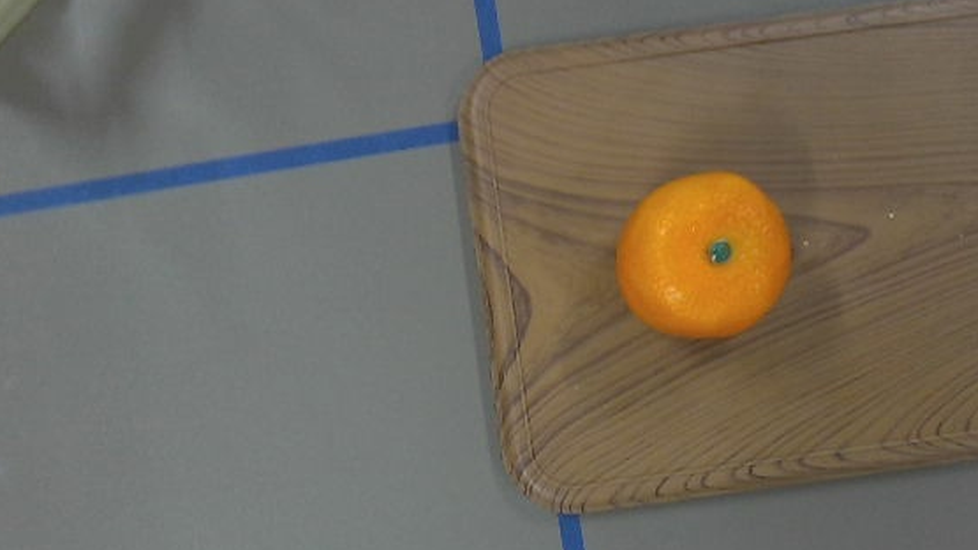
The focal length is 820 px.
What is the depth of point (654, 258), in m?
0.336
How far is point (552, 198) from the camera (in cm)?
38.6
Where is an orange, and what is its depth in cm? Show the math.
Pixel: (703, 251)
Edge pixels: (617, 254), (792, 254)
Apparent size = 792 − 617 = 175 px
Actual size ≈ 7.1 cm
Depth = focal length × actual size ÷ apparent size = 820 × 7.1 ÷ 175 = 33.3 cm
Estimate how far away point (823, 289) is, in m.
0.383
